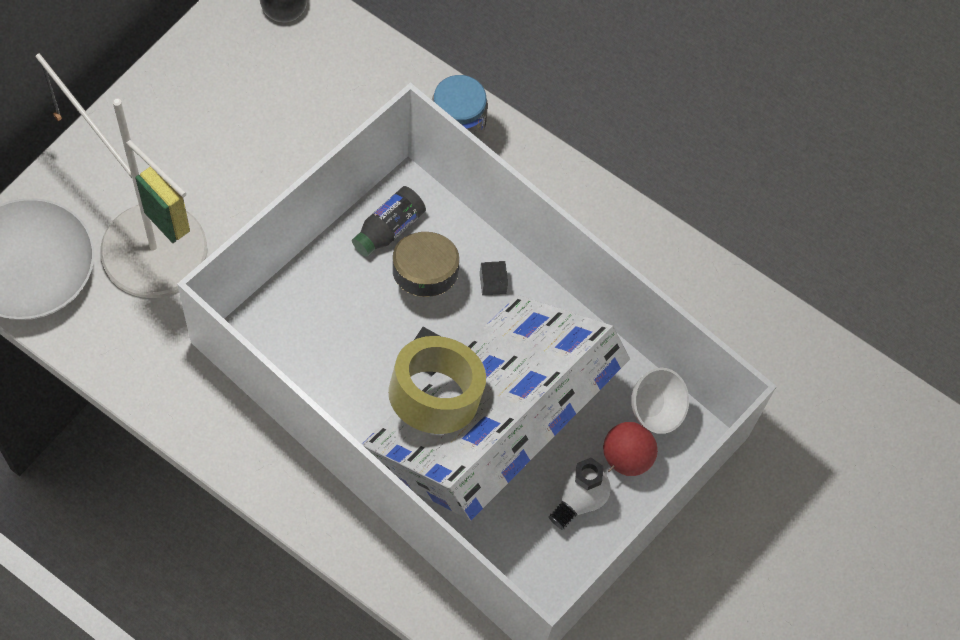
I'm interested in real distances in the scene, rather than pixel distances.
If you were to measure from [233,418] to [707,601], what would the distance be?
629 mm

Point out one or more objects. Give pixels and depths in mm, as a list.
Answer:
- block (493,278): 2180 mm
- nut (592,466): 2042 mm

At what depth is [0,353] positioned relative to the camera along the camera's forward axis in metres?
2.576

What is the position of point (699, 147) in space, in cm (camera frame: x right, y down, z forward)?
(42.8, -33.6, 328.2)

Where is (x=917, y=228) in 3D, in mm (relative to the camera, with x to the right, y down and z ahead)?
(840, -176, 3234)

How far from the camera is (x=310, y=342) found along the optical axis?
2.162m

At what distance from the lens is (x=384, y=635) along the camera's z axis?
9.310ft

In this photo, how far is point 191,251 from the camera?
219.5cm

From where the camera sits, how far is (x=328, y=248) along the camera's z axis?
2.221m

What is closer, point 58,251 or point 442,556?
point 442,556

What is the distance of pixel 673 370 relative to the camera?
2148 millimetres

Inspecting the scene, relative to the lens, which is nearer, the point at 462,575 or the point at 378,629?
the point at 462,575

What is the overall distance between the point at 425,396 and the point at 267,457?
265mm

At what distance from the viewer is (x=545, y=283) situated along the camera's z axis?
221.8 centimetres

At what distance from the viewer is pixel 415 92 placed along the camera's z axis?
2134 mm

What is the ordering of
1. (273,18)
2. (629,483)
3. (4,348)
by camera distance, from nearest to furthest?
(629,483) → (273,18) → (4,348)

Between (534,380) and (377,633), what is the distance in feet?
3.219

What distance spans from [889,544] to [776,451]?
179 mm
